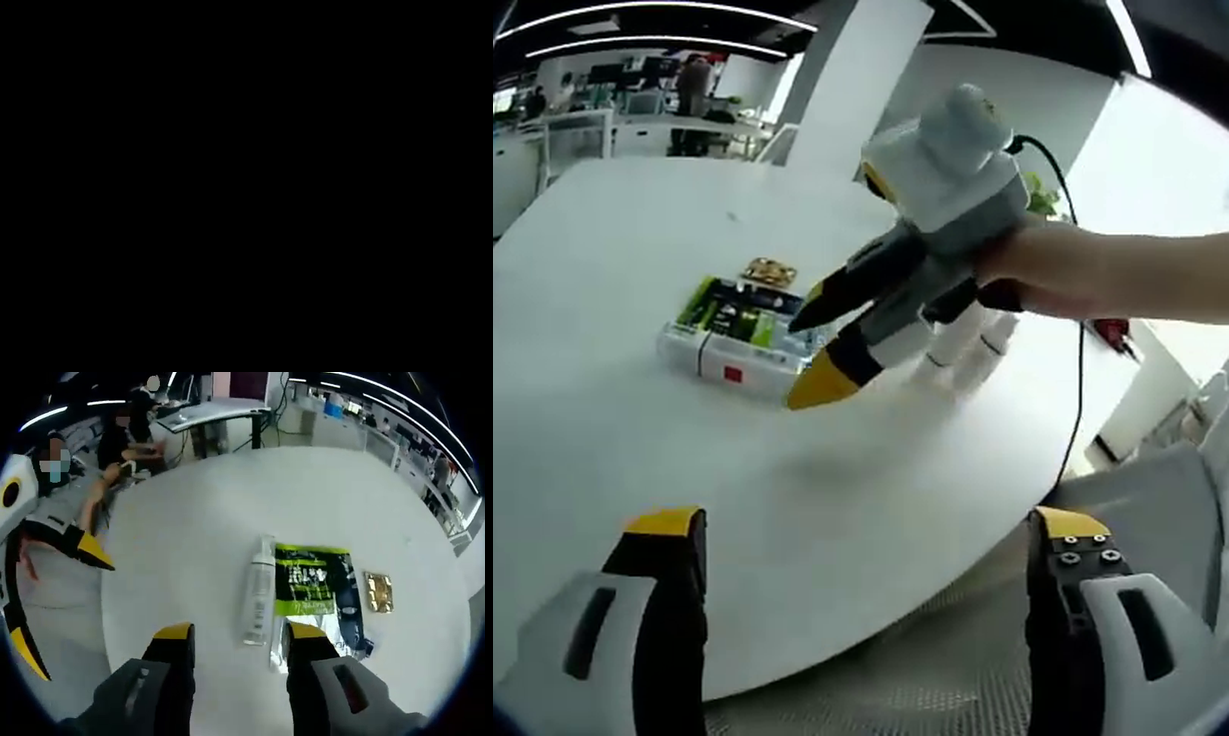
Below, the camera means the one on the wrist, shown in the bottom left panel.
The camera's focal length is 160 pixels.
Is the breadth of the pump bottle near column 258, row 592 smaller than 3 inches? Reply YES or NO. YES
